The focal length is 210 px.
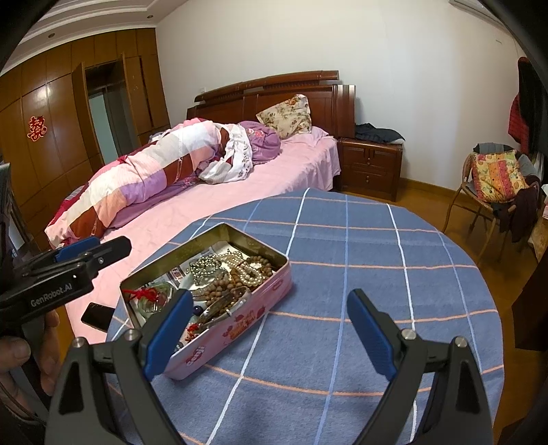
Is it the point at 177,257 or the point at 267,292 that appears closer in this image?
the point at 267,292

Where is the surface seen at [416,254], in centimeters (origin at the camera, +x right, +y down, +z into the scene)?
(23.1, 3.2, 26.6)

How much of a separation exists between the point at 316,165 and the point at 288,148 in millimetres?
307

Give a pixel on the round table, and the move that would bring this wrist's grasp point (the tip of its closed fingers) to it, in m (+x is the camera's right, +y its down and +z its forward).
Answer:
(360,274), offset (0.126, 0.018, 0.135)

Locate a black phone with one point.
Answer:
(98, 317)

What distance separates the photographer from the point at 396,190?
1401 millimetres

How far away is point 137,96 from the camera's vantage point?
199.9 cm

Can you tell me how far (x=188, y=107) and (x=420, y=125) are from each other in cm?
275.7

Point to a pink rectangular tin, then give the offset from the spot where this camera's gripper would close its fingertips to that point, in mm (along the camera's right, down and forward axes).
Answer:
[236,325], offset (-33, 60, 77)

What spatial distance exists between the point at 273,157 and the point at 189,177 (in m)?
0.512

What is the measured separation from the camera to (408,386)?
42mm

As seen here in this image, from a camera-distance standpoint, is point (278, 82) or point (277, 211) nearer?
point (277, 211)

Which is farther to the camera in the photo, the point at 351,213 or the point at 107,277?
the point at 107,277

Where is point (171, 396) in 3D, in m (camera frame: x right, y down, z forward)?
(-0.099, 0.168, 0.152)

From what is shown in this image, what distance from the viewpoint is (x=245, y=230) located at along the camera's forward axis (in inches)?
14.77

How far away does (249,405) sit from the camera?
5.92 inches

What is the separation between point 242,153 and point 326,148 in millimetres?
634

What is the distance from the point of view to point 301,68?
1.502 metres

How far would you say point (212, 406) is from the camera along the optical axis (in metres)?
0.148

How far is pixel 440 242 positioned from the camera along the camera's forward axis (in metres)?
0.266
